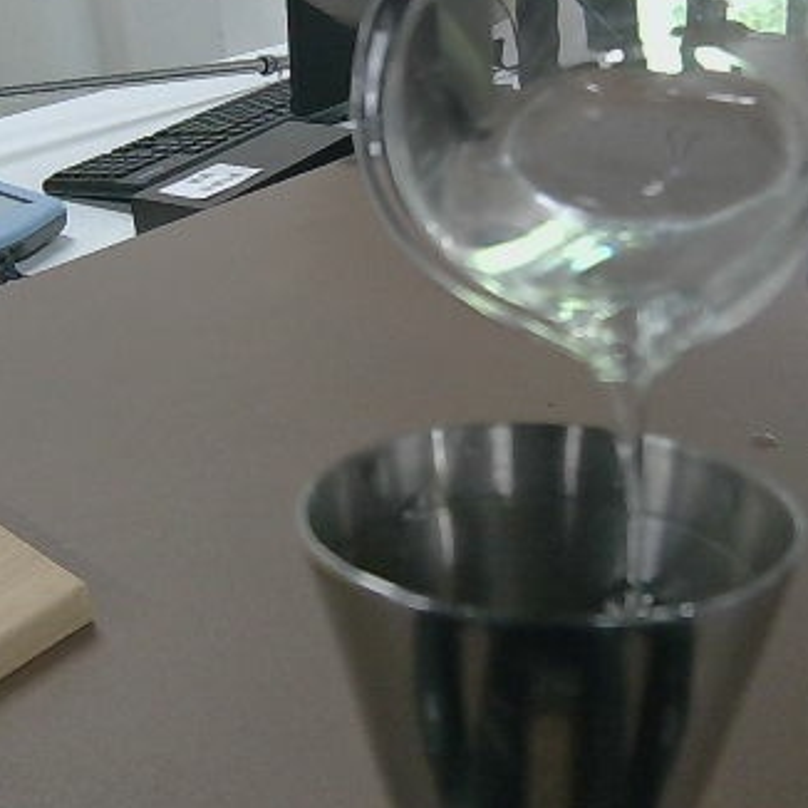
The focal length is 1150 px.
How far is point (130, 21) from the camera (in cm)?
251.1
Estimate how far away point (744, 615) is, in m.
0.094
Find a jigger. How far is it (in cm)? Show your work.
Position in the image: (546, 715)
Opposite edges: (343, 649), (759, 649)
Span in pixels = 759 - 343 = 416 px
Actual span ≈ 3.6 cm
Depth = focal length * actual span / span in pixels = 1150 * 3.6 / 416 = 10.0 cm
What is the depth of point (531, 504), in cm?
12.7
